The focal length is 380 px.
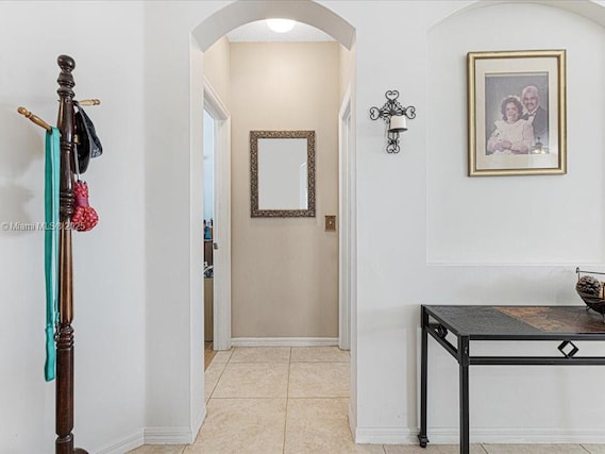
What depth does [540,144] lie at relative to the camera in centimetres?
210

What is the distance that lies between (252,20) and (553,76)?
1707 mm

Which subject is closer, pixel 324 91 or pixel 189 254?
pixel 189 254

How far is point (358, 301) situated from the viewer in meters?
2.04

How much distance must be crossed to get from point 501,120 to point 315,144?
1.69 meters

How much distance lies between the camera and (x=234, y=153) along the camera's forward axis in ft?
11.4

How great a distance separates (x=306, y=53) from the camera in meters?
3.49

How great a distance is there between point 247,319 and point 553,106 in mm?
2775

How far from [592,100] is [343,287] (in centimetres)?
213

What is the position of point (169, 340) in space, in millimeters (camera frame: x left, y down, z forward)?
(711, 608, 1991)

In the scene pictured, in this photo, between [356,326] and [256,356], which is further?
[256,356]

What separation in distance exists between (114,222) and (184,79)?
0.84m

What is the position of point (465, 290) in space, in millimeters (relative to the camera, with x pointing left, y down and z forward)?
(-862, 339, 2034)

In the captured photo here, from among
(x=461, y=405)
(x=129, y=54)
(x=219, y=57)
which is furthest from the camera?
(x=219, y=57)

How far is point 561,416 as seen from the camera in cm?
204

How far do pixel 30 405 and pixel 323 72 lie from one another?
3210 mm

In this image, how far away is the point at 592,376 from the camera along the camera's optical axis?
6.69 ft

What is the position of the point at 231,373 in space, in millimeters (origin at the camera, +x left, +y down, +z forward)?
(550, 1128, 2882)

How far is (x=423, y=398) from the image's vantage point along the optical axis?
1968 mm

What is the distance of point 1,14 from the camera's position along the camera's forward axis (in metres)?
1.43

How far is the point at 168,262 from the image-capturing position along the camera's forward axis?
1.99 m

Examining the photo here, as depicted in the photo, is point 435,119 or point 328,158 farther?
point 328,158

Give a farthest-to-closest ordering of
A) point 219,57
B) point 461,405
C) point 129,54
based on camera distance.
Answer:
point 219,57 > point 129,54 > point 461,405
